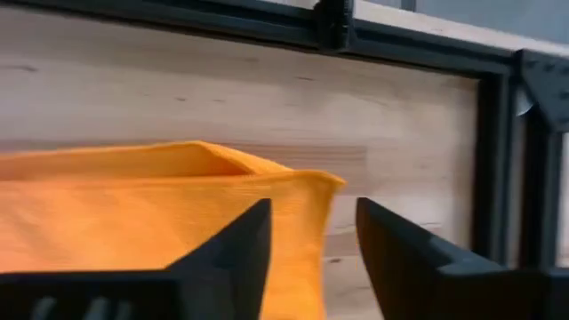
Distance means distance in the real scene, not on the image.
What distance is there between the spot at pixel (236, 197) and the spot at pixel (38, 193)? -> 4.2 inches or so.
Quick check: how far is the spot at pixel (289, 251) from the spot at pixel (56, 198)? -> Straight line: 5.5 inches.
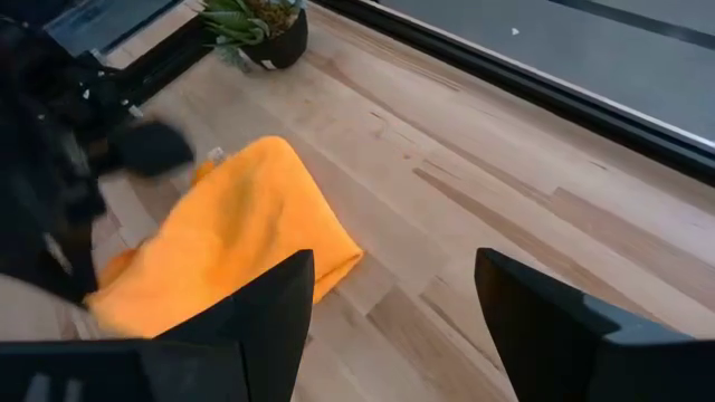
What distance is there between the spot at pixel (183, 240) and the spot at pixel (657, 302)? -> 14.0 inches or so.
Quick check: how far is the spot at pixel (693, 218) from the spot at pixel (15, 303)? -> Straight line: 26.8 inches.
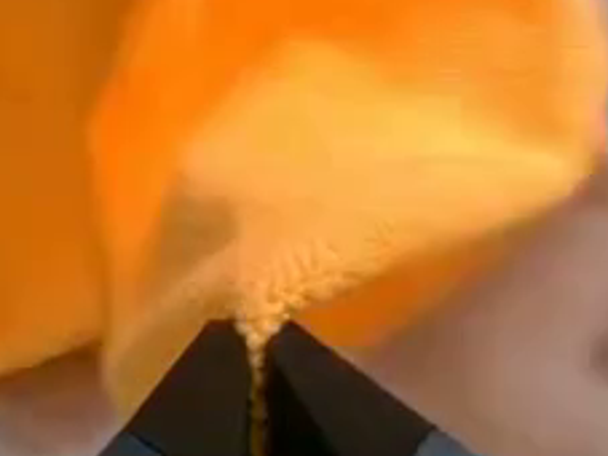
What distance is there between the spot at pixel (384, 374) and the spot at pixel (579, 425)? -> 2.0 inches or so.
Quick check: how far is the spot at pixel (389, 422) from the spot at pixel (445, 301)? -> Straight line: 7.1 inches.
